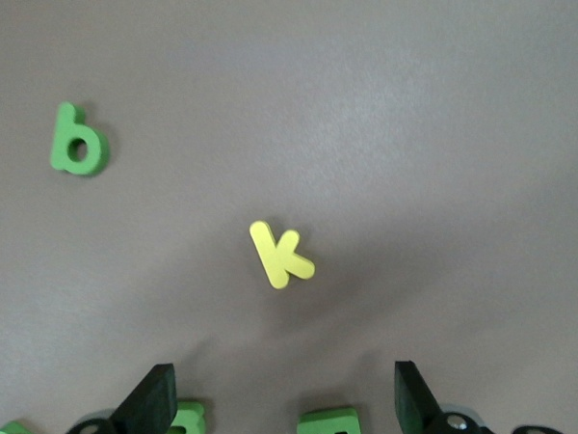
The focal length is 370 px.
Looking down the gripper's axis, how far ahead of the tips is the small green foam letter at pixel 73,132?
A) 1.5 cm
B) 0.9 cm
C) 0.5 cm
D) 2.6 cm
D
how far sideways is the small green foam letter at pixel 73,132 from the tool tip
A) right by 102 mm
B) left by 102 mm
B
